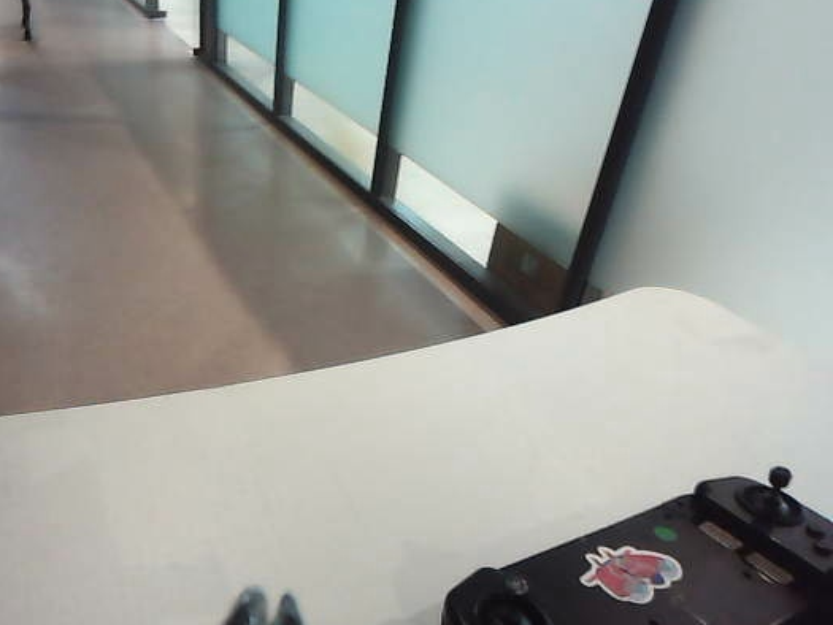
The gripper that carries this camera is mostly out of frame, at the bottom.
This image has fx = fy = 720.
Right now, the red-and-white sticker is 28.5 centimeters from the gripper tips.
